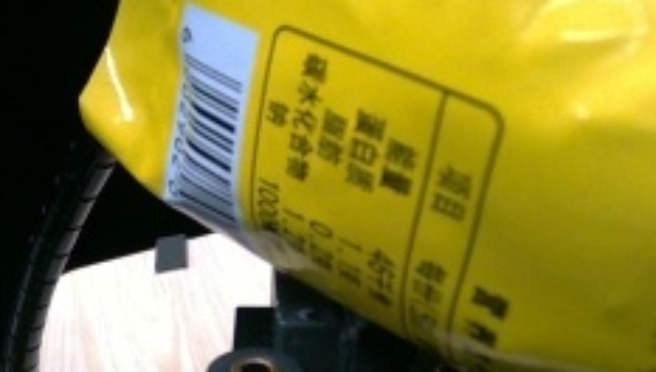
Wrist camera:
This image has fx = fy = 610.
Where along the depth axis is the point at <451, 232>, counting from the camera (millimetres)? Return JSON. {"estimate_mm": 63}
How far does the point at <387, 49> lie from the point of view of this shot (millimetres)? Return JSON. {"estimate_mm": 62}
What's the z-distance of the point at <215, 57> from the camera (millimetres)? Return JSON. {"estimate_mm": 73}
